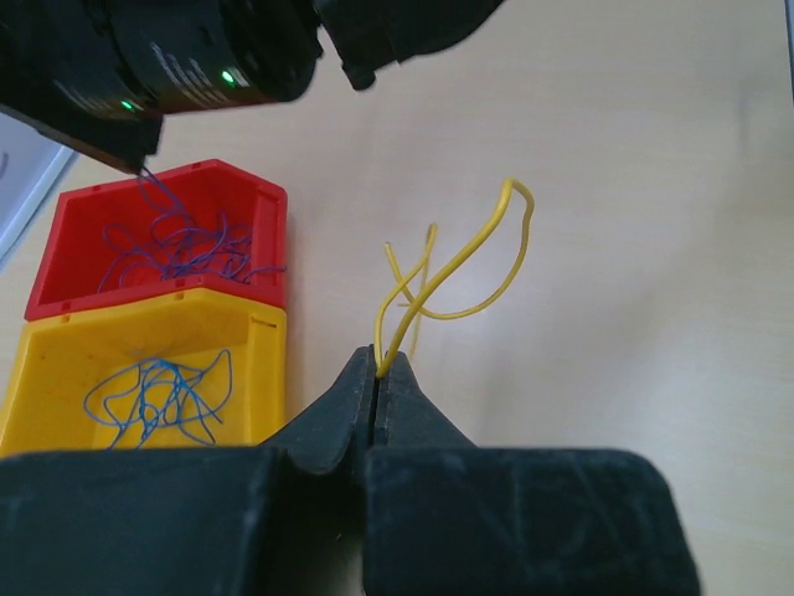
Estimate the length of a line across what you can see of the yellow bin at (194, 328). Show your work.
Actual size ≈ 18.2 cm
Edge pixels: (12, 376), (284, 364)
Size in pixels = √((284 − 12)² + (376 − 364)²) = 272 px
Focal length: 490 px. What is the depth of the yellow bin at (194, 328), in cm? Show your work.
Distance from the camera = focal length × actual size / size in pixels = 490 × 18.2 / 272 = 32.8 cm
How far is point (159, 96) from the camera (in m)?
0.177
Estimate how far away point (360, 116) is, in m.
0.497
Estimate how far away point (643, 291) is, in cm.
36.6
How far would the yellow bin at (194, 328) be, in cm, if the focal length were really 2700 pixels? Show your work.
Distance from the camera = focal length × actual size / size in pixels = 2700 × 18.2 / 272 = 180.7 cm
